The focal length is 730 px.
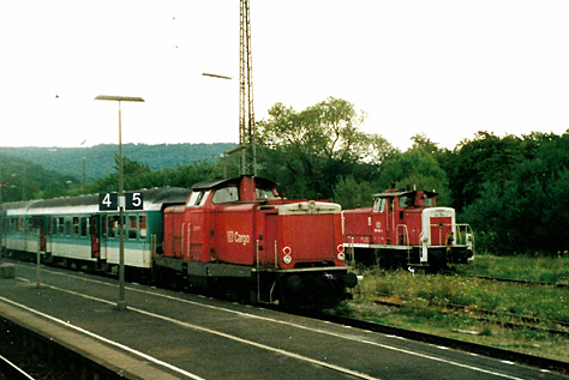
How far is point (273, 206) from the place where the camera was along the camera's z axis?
19483 millimetres

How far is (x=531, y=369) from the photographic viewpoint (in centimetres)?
1185

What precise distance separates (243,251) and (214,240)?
1.97m

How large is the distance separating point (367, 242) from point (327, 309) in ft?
42.5

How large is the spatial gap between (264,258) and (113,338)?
525 cm

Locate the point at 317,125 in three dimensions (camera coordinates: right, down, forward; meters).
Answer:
(2.93, -5.75, 64.44)

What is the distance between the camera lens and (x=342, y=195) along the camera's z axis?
2015 inches

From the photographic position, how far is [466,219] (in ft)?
136

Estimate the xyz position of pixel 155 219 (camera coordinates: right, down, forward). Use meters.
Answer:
(-4.77, 1.10, 27.37)

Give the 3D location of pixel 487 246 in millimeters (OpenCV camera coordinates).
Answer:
(11321, 3145, 40204)

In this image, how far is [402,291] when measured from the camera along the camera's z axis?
22011mm

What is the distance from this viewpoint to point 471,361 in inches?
493

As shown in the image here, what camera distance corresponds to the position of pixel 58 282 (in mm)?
29950

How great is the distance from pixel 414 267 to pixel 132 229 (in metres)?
11.7

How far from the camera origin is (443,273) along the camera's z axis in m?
28.0

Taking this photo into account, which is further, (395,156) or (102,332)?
(395,156)

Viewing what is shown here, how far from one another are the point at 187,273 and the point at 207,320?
5.95 m

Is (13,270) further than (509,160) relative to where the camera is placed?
No

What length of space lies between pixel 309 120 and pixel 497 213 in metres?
28.2

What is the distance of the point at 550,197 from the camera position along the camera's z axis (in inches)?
1370

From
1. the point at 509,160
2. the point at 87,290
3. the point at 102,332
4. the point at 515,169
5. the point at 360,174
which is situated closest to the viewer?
the point at 102,332

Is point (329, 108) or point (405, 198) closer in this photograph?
point (405, 198)

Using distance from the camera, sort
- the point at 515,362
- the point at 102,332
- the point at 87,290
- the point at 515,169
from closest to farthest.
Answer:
the point at 515,362, the point at 102,332, the point at 87,290, the point at 515,169
